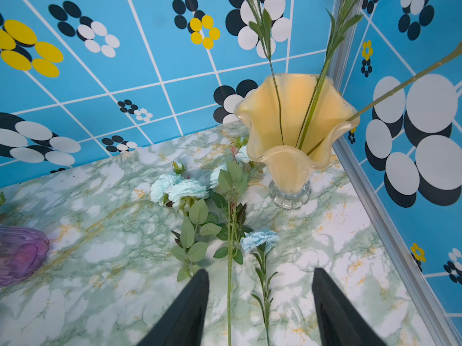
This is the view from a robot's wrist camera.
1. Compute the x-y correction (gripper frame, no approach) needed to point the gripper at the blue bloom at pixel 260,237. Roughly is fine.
Shift 1 centimeter to the right and 16 centimeters down.
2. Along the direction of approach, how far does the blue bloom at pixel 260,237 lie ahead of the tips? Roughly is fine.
The blue bloom at pixel 260,237 is 19 centimeters ahead.
